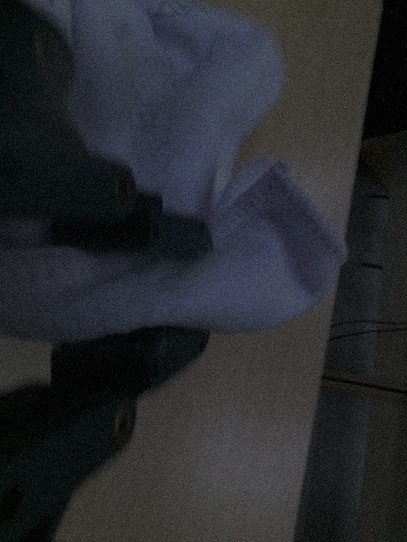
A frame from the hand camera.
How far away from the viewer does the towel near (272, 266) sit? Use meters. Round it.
Its depth is about 0.11 m.
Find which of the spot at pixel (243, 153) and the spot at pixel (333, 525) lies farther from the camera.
The spot at pixel (333, 525) lies farther out.
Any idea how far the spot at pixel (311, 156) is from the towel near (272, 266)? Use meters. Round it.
About 0.34 m.
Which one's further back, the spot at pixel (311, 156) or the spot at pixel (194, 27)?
The more distant is the spot at pixel (311, 156).
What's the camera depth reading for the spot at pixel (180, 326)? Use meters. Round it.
0.09 m, roughly.
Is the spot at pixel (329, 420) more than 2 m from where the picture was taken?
no
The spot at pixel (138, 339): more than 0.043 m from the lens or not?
yes
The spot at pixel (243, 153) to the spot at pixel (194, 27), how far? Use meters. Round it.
I get 0.13 m.
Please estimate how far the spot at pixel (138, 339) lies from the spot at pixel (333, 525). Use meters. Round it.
Roughly 1.85 m in a straight line.
